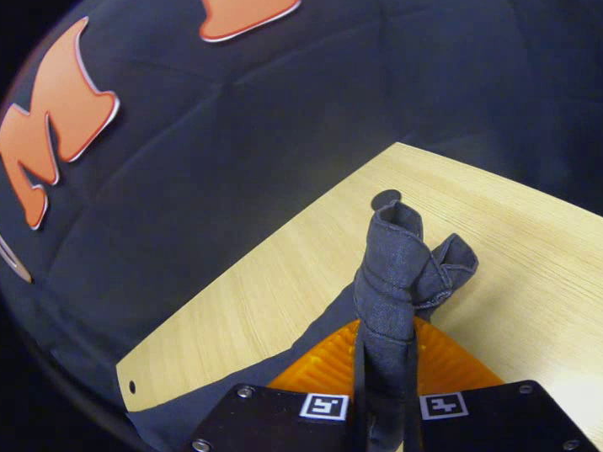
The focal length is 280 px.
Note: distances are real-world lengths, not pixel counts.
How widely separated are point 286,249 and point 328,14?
1.485 ft

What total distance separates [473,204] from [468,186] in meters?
0.043

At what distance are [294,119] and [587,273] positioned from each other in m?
0.475

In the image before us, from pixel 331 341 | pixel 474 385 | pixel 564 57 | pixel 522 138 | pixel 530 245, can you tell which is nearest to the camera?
pixel 474 385

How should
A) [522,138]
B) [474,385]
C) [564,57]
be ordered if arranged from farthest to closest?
[522,138], [564,57], [474,385]

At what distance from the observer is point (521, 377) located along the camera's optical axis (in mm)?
138

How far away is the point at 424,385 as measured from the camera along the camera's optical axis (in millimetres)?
76

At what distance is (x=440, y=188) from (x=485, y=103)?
0.317m

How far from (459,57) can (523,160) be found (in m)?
0.356

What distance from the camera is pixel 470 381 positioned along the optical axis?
2.76 inches

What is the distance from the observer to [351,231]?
0.395m

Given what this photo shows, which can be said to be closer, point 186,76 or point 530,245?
point 530,245

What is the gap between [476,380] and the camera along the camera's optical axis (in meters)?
0.069

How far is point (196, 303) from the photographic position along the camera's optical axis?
52.0 cm

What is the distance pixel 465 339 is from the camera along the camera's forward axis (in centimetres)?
19.9

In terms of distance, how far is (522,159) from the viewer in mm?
498

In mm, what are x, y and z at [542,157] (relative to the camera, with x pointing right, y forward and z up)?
(621, 477, 205)

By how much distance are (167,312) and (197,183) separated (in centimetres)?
37.2

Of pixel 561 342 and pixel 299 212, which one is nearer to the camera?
pixel 561 342

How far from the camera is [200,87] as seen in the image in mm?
344

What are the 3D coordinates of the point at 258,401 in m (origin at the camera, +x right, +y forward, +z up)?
(-0.020, 0.071, -0.064)

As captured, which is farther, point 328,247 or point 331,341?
point 328,247

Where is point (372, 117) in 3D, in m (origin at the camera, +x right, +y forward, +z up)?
(0.122, 0.450, 0.229)
